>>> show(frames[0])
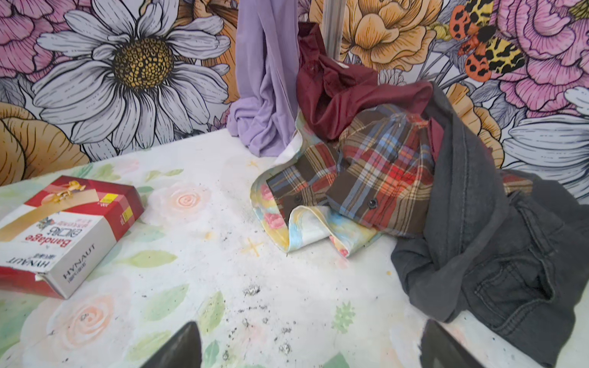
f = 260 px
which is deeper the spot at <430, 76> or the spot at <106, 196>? spot at <430, 76>
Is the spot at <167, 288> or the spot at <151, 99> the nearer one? spot at <167, 288>
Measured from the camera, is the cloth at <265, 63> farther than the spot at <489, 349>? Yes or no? Yes.
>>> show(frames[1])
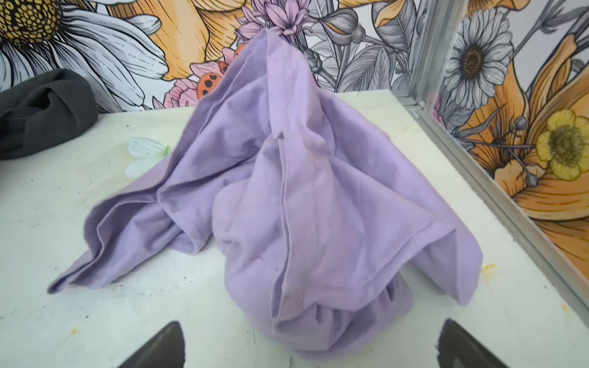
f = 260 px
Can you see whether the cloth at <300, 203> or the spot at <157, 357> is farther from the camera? cloth at <300, 203>
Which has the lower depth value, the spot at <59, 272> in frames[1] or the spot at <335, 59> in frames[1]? spot at <59, 272> in frames[1]
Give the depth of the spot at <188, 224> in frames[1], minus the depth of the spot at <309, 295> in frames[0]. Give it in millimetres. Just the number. -81
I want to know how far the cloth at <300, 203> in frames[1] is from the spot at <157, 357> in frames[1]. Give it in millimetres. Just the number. 86
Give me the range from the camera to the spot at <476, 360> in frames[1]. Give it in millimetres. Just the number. 69
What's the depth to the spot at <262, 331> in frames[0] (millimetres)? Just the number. 262
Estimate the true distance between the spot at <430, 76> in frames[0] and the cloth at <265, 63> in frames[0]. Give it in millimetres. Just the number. 347
